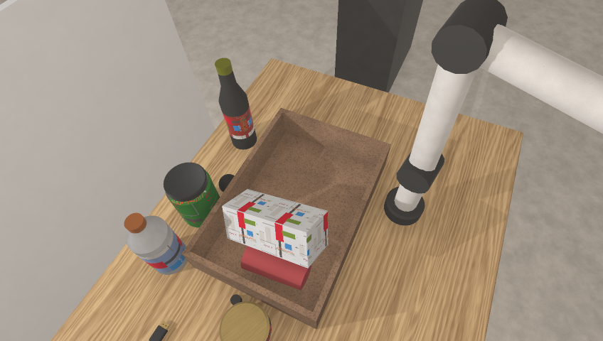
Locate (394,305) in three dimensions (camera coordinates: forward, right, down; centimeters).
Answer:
(62.5, 16.6, 24.1)

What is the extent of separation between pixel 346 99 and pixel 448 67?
0.518m

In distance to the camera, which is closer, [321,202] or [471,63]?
[471,63]

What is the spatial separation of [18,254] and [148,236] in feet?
1.916

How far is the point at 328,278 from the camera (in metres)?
0.581

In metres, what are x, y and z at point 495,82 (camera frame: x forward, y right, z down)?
(1.829, 1.019, -0.460)

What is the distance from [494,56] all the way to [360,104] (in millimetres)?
534

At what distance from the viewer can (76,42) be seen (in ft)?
2.737

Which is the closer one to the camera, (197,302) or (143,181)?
(197,302)

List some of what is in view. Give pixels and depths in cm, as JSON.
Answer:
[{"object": "box", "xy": [276, 226], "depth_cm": 55.6}, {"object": "plug", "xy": [159, 332], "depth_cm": 60.6}, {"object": "bottle", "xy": [235, 107], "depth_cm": 71.2}, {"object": "cup", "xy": [274, 268], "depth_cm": 60.9}]

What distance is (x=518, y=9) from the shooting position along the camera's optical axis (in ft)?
7.103

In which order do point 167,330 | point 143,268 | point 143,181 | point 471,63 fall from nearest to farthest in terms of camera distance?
point 471,63, point 167,330, point 143,268, point 143,181

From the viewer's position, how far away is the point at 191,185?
632mm

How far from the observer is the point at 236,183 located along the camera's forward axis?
69.6 centimetres

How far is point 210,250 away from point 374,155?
39.6 cm

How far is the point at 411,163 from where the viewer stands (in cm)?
57.4

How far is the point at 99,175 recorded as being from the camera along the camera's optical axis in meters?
1.039

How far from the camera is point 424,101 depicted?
177.7 cm
